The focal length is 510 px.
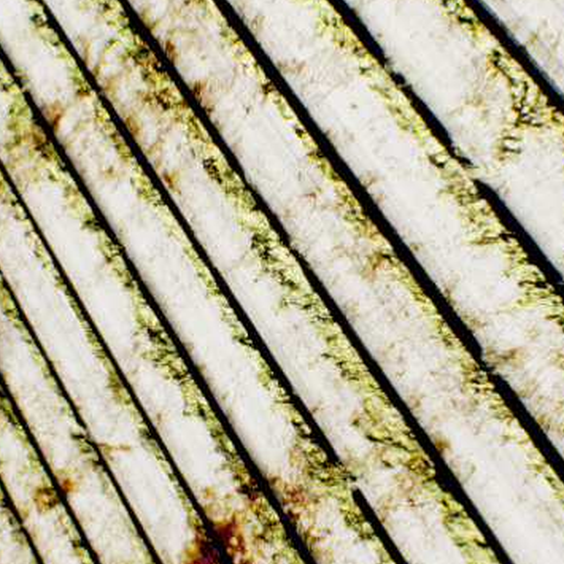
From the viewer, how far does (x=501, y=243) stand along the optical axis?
1.34 m

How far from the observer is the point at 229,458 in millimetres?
1581

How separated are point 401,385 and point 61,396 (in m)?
1.23

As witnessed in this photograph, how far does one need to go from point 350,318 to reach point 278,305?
0.22 m

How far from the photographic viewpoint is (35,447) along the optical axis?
1.86 metres

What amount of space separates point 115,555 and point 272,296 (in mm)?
1107

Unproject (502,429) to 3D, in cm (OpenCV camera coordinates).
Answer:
(57, 39, 132)

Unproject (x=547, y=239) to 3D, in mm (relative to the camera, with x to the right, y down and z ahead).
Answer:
(654, -99, 1307)

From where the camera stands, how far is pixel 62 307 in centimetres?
182

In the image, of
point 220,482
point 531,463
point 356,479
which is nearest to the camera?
point 531,463

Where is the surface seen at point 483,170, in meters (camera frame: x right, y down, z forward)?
(0.51, -0.28, 1.36)

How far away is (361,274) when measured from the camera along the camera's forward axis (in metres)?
1.46

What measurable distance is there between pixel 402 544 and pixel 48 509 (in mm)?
1309

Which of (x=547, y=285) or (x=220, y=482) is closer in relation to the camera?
(x=547, y=285)

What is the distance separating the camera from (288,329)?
5.01 ft

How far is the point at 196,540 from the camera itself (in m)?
1.61

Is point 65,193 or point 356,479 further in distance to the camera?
point 65,193

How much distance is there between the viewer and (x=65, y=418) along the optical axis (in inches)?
71.2

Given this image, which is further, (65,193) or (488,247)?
(65,193)

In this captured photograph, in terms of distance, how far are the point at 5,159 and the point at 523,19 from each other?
1756mm

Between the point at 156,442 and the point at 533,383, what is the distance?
45.7 inches

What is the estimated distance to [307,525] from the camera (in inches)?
58.6

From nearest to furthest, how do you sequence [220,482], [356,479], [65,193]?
1. [356,479]
2. [220,482]
3. [65,193]
